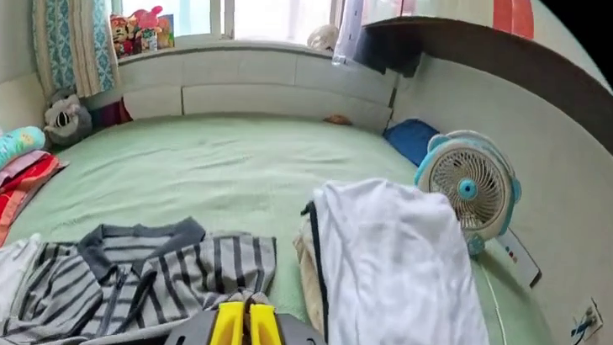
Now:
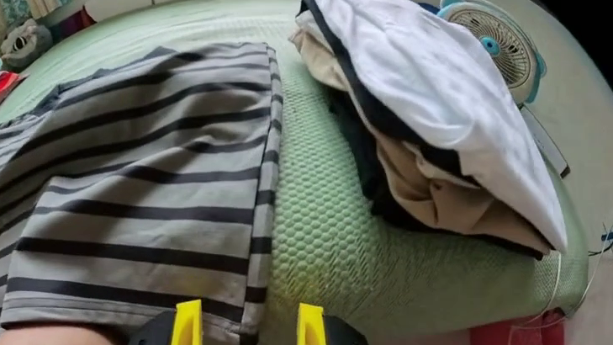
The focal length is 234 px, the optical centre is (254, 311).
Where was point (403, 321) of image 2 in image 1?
out of view
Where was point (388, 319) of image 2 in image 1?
out of view
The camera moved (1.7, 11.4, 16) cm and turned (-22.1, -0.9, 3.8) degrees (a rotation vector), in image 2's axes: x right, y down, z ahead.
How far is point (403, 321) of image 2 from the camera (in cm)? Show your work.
Same point in image 1: out of view, so can't triangulate
Depth by eye ~ 22.5 cm
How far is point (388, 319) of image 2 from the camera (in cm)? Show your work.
Same point in image 1: out of view, so can't triangulate
Depth by eye ~ 22.2 cm
